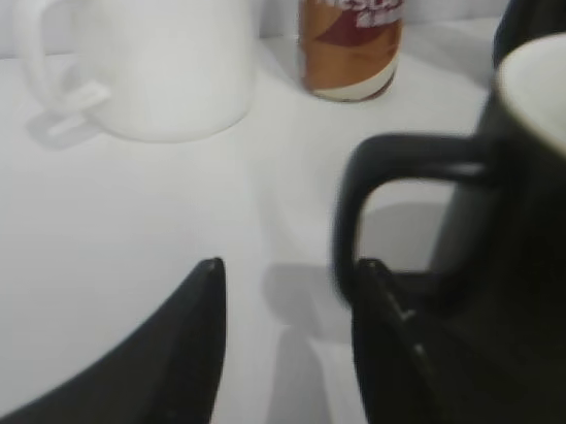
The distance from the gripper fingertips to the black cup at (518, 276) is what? Something like 5.0 centimeters.
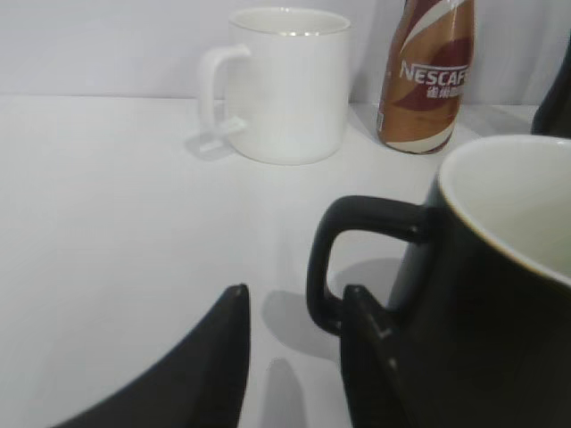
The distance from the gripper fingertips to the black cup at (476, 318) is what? Something like 4.6 centimeters.
